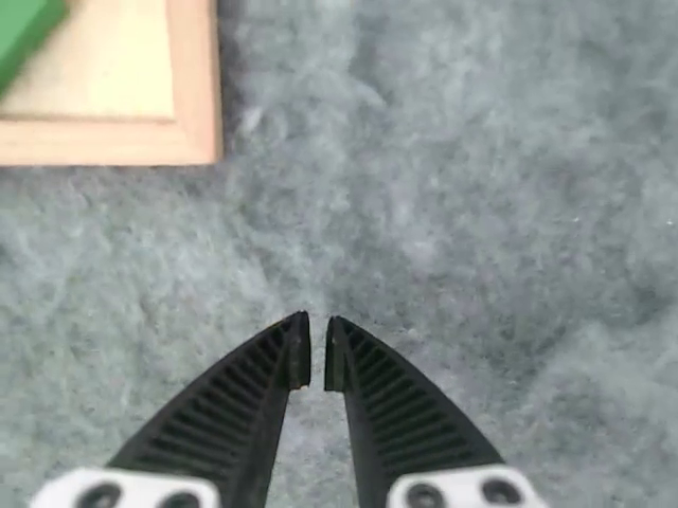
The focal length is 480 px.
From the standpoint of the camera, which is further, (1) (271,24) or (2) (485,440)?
(1) (271,24)

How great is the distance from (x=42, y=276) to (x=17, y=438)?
5.4 centimetres

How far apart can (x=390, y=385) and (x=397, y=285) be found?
0.135 feet

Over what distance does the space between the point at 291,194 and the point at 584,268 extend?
8.7 cm

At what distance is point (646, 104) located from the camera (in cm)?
13.0

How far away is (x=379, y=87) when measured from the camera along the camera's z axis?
12.6 cm

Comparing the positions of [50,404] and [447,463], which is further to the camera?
[50,404]

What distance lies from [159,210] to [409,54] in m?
0.079

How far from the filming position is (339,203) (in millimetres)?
133

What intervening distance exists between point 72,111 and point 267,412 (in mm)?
90

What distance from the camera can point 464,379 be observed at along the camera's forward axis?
0.147m

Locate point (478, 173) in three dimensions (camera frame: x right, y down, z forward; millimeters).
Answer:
(36, -23, 132)

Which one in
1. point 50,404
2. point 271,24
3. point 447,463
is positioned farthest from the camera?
point 50,404

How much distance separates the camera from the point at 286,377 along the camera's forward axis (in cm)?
11.5

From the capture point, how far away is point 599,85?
0.128m

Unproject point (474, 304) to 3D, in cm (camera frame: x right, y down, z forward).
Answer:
(3.7, 1.5, 14.1)

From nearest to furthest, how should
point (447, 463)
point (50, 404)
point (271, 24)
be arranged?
point (447, 463) → point (271, 24) → point (50, 404)

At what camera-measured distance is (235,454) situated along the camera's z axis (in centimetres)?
8.3

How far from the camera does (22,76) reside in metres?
0.119

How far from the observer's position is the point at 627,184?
5.31 inches

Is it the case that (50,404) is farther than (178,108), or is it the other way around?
(50,404)

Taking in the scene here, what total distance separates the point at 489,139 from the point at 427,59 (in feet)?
0.088

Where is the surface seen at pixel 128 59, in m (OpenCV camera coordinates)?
(-0.055, -0.049, 0.119)
